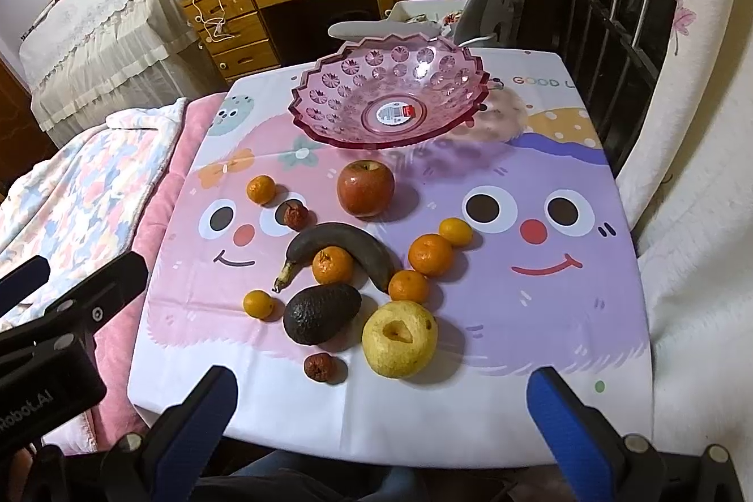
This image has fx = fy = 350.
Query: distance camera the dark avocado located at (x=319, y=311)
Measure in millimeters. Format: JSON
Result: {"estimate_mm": 321}
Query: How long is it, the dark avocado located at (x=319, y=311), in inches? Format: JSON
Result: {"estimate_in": 3.1}
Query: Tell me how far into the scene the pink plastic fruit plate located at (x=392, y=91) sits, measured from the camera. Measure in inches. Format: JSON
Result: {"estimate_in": 19.6}
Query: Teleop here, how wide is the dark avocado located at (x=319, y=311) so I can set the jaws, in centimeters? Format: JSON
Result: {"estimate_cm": 5.3}
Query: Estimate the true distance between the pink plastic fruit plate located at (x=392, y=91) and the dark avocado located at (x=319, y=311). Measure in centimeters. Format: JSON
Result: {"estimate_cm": 37.2}
